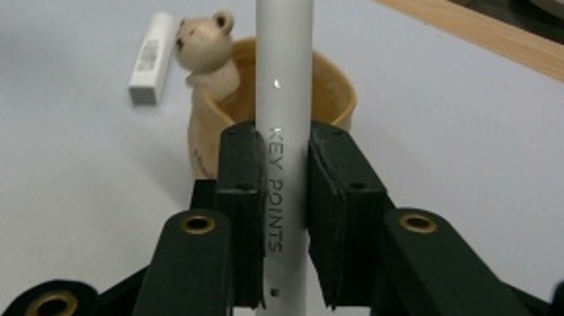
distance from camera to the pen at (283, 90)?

9.2cm

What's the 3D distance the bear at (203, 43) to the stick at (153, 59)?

13.4cm

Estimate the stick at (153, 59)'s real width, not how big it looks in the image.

2.2cm

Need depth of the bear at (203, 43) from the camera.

18.0cm

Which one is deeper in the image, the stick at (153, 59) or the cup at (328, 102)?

the stick

